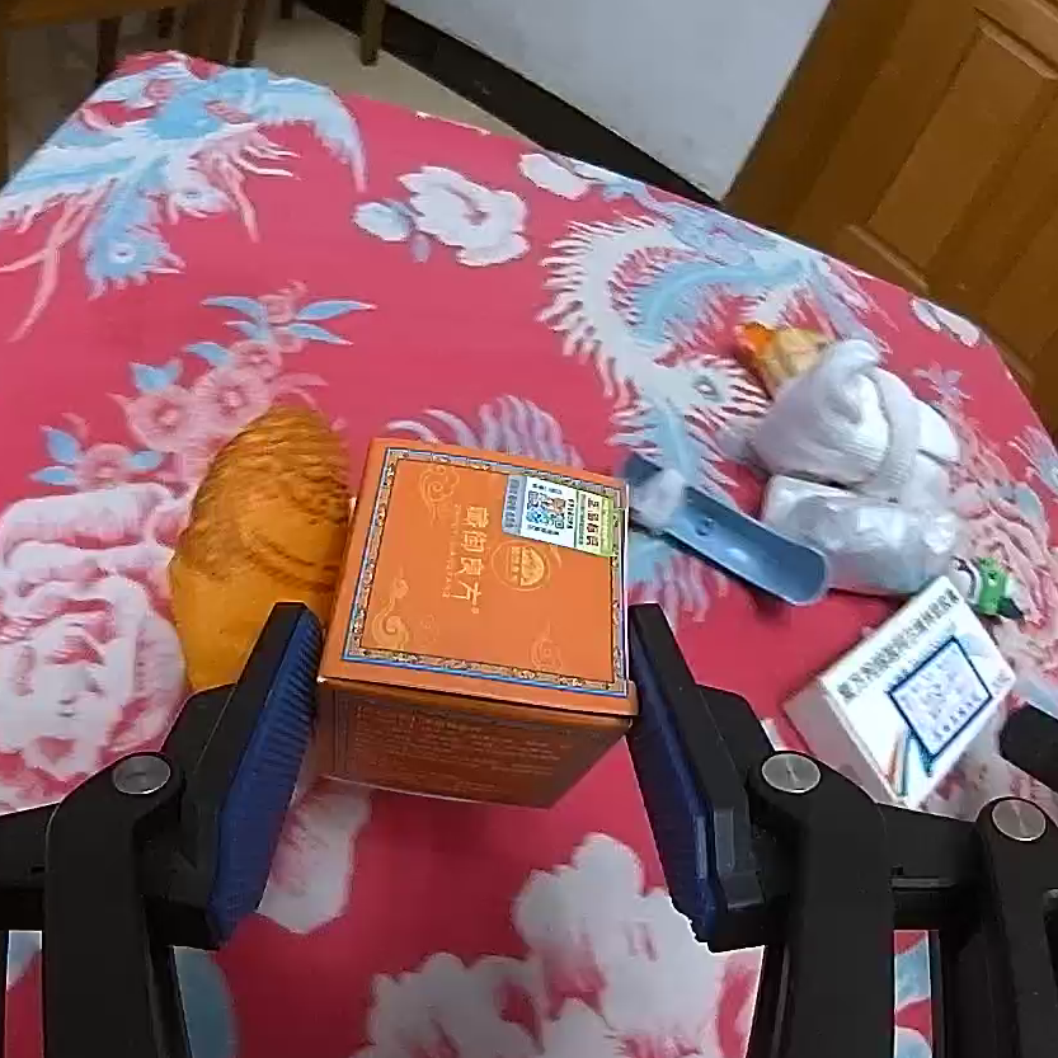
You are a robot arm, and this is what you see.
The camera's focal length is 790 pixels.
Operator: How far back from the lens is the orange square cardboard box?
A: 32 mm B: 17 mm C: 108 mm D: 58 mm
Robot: C: 108 mm
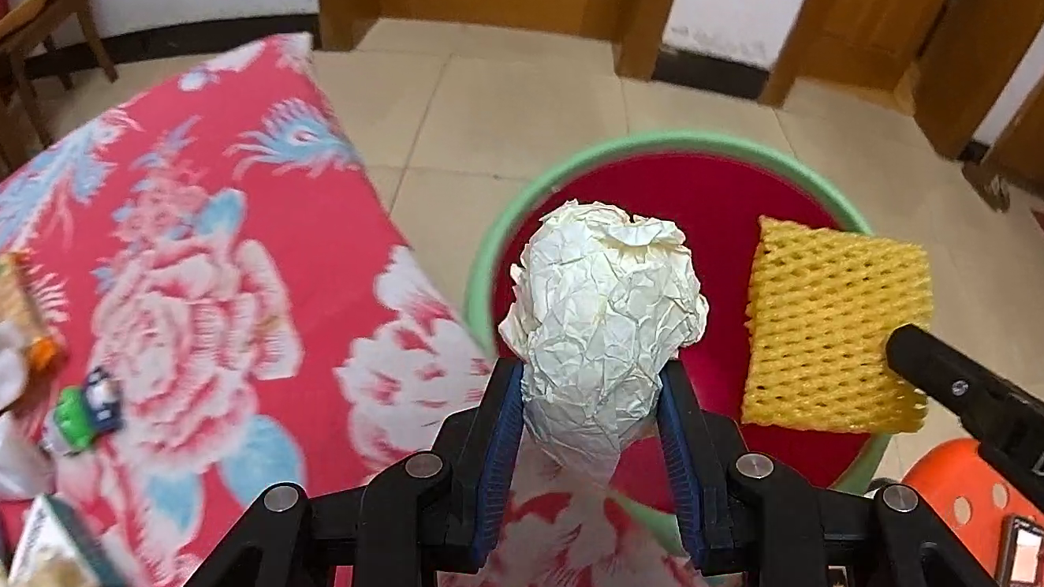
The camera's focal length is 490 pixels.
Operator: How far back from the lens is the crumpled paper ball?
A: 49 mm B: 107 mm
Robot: B: 107 mm
